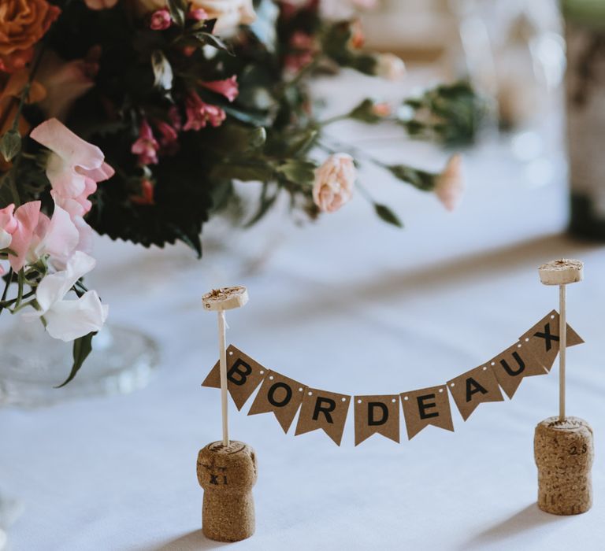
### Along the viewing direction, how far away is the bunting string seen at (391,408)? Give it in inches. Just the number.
25.5

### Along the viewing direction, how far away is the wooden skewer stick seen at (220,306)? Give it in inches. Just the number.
24.9

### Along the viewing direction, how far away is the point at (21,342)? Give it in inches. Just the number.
37.1

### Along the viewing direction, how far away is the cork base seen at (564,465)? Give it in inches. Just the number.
25.6

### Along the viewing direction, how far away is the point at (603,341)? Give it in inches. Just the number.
36.5

